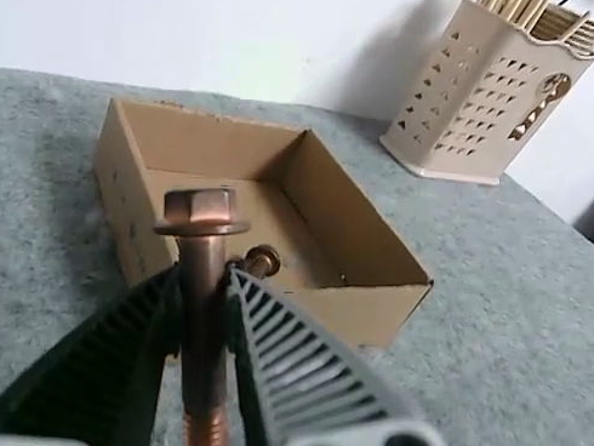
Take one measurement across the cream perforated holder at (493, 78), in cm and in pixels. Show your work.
True size ≈ 13.4 cm
Edges: (431, 53), (544, 121)
Size in the image = sqrt((544 - 431)^2 + (121 - 53)^2) = 132 px
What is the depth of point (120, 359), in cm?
9.7
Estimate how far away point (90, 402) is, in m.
0.087
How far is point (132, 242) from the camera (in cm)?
27.9
